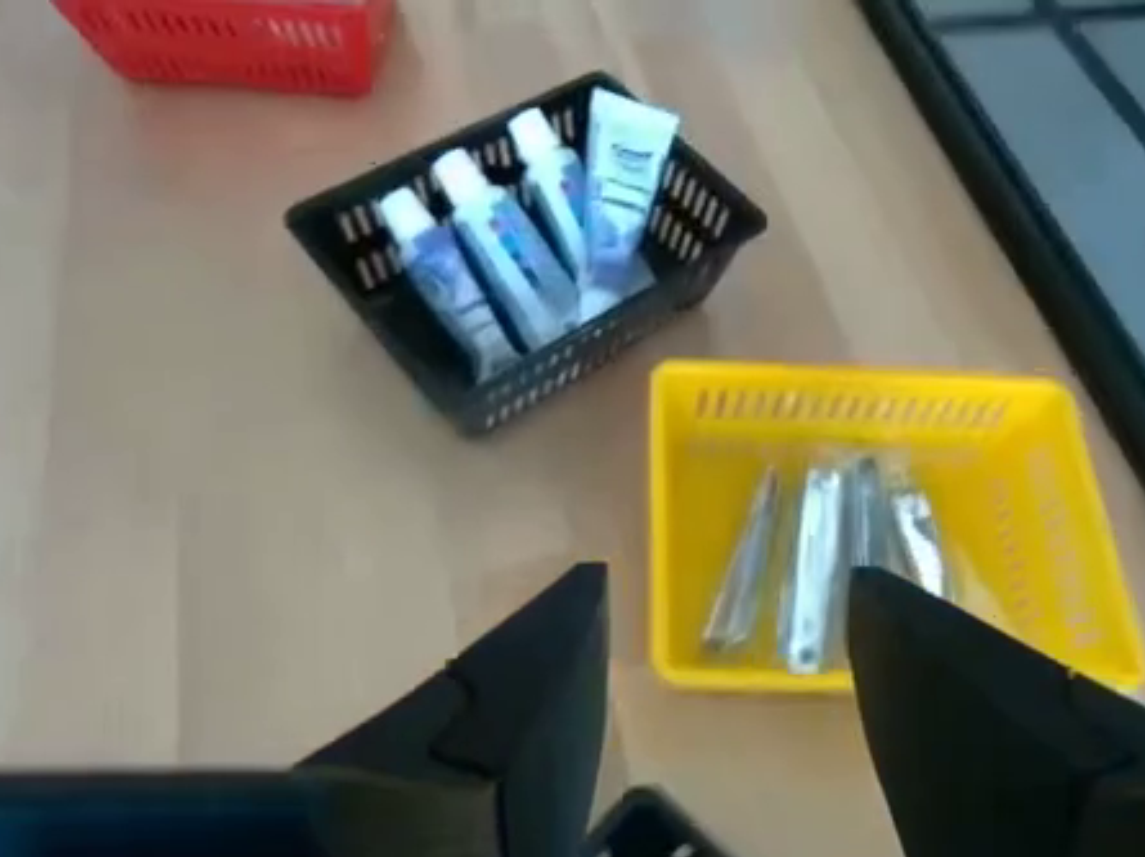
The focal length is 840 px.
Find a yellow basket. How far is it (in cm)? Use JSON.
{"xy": [747, 415], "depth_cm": 30.7}
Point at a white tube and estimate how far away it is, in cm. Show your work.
Location: (631, 129)
Opposite edges: (589, 269), (637, 103)
Size in the image = sqrt((637 - 589)**2 + (269 - 103)**2) = 173 px
Actual size ~ 7.4 cm
Distance = focal length * actual size / size in the image = 840 * 7.4 / 173 = 35.9 cm
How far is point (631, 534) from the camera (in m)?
0.32
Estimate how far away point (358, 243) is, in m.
0.34
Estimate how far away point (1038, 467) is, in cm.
30.6
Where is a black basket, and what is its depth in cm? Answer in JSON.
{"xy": [706, 220], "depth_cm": 35.7}
